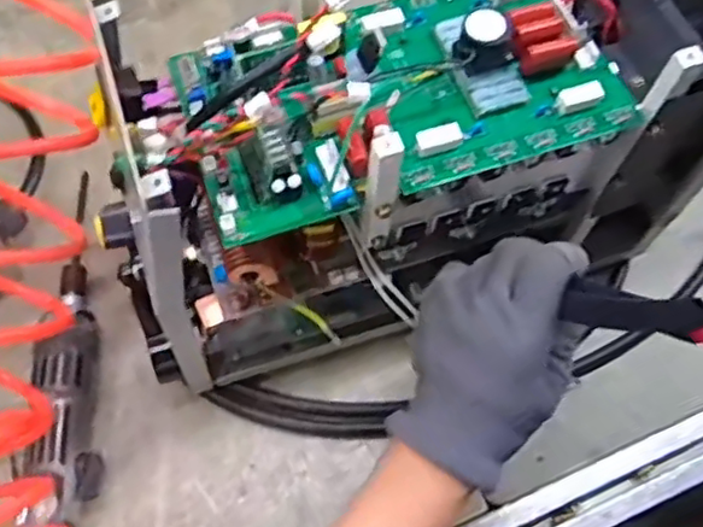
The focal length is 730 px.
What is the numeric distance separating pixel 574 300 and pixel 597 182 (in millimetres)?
130

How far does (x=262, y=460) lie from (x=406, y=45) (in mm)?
285

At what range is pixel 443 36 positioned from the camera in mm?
402

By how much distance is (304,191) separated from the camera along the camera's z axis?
0.365m

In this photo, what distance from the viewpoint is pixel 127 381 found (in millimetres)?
513

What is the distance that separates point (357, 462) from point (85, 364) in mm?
195

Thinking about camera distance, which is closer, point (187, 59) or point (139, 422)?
point (187, 59)

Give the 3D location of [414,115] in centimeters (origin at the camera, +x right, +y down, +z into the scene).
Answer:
(3.3, -8.0, 39.1)

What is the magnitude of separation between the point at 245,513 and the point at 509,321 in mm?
228

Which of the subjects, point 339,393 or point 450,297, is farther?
point 339,393

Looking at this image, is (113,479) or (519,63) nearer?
(519,63)

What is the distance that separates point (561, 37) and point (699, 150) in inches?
5.47

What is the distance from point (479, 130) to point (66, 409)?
1.022ft

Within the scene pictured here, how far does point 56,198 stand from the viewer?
21.34 inches

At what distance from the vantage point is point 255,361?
0.506 m

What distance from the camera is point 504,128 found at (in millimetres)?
384

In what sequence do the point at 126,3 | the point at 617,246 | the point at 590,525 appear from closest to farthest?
the point at 590,525 < the point at 617,246 < the point at 126,3

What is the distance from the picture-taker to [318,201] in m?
0.365

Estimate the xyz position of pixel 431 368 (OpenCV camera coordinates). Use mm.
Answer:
(41, 55, 391)

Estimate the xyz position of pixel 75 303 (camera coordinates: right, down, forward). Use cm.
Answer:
(-19.4, 2.8, 50.2)

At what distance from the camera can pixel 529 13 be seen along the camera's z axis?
411 mm

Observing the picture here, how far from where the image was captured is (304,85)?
38.6 cm

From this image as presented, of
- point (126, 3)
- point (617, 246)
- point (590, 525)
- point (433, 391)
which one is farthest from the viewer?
point (126, 3)
